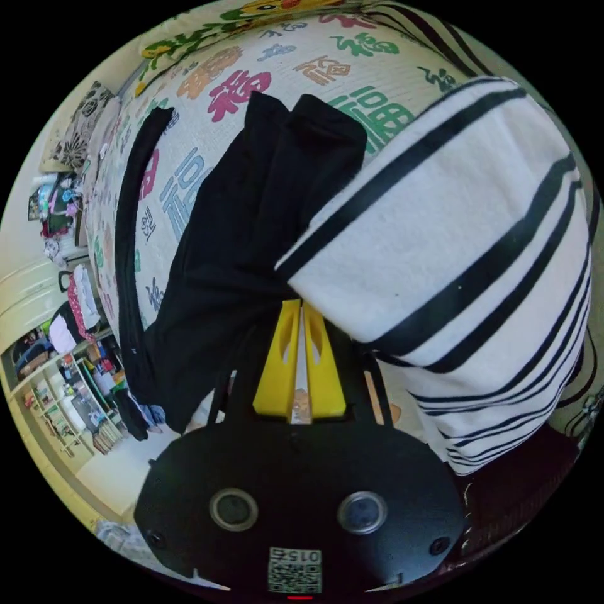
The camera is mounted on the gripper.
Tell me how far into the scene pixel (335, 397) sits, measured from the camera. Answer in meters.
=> 0.063 meters
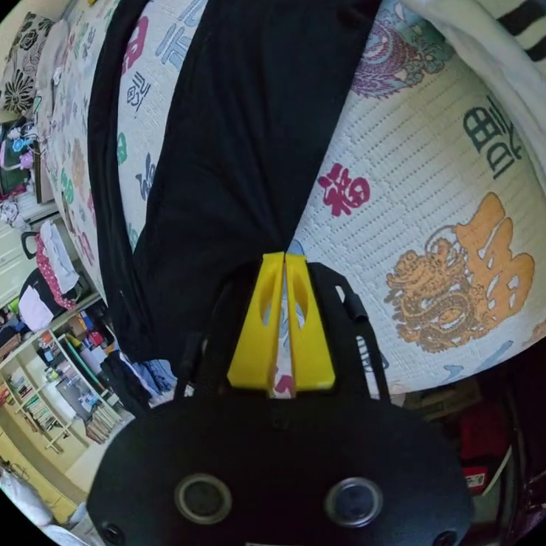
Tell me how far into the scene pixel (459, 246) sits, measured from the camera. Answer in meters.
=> 0.136 meters
